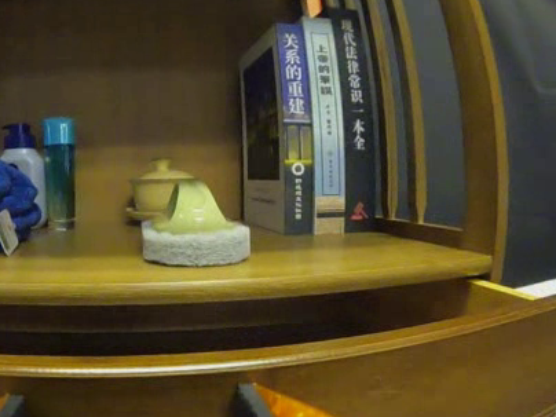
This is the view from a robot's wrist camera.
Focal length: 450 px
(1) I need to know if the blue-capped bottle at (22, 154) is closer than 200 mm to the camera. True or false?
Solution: false
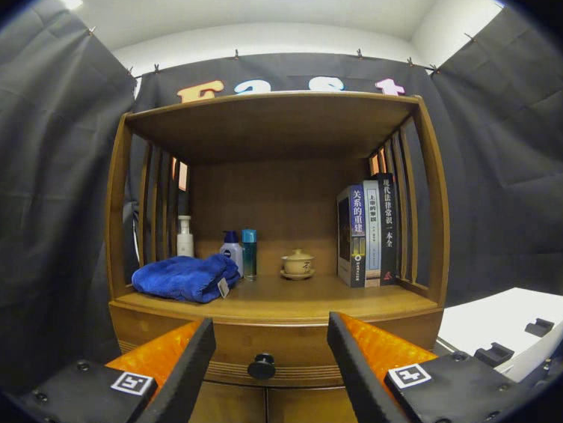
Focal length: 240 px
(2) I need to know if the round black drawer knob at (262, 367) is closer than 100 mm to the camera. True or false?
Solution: false
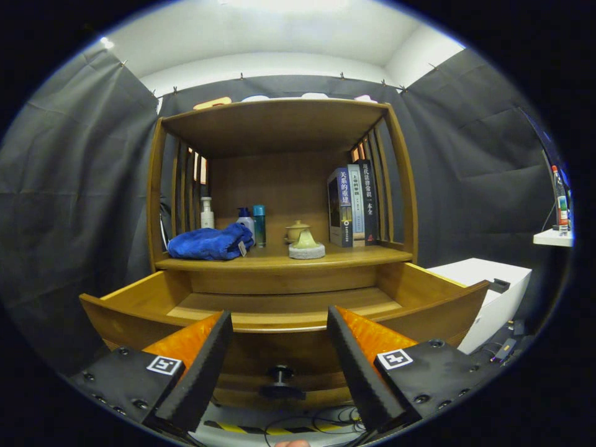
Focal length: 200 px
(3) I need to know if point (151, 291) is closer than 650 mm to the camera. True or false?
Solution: true
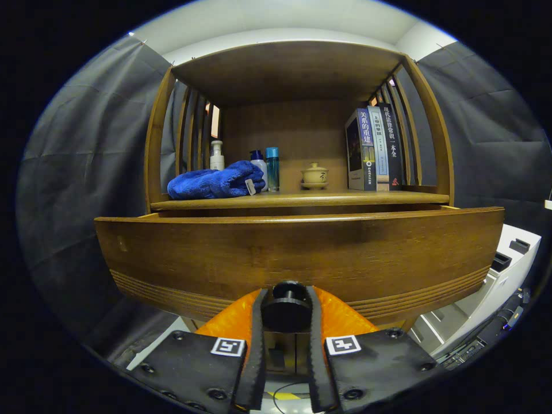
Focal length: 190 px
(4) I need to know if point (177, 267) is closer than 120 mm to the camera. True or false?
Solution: false
